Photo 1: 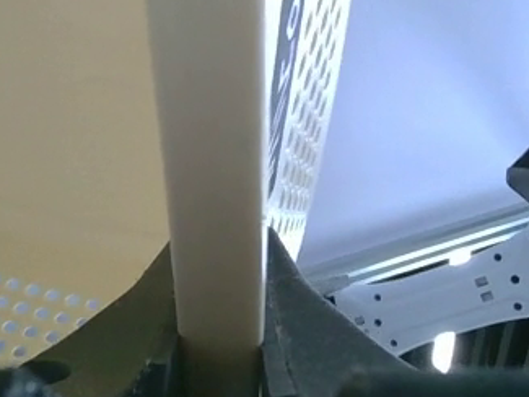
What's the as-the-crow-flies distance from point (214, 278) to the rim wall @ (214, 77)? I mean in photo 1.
around 2.8 centimeters
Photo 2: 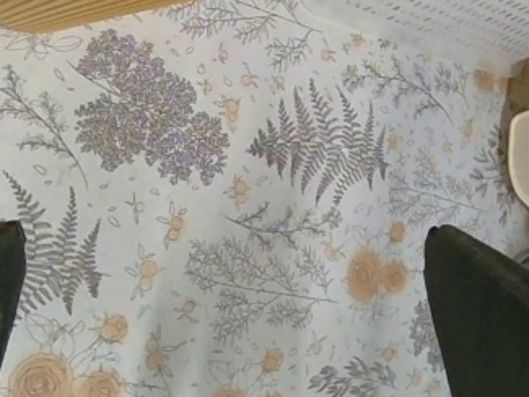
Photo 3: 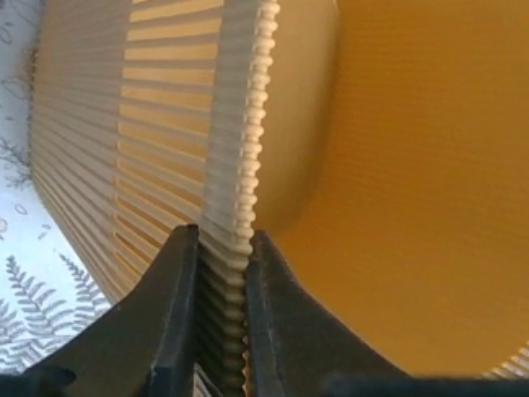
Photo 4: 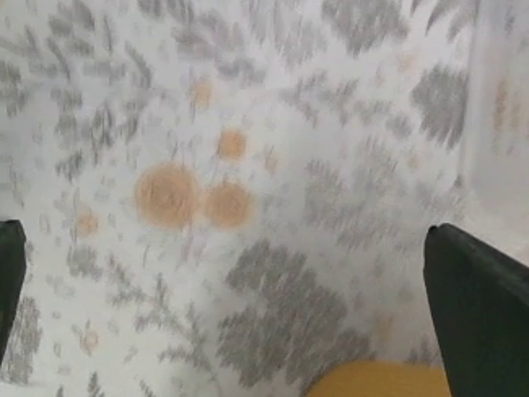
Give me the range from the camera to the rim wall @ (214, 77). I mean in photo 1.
around 7.4 centimeters
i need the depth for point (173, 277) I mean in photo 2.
around 47.8 centimeters
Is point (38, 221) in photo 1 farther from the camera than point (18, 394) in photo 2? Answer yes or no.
no
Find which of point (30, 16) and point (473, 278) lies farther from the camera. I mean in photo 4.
point (30, 16)
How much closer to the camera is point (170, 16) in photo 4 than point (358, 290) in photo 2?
17.1 centimeters
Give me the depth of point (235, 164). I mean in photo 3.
around 12.1 centimeters
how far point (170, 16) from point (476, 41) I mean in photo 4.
around 25.4 centimeters
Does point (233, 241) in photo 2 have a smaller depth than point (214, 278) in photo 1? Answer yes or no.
no
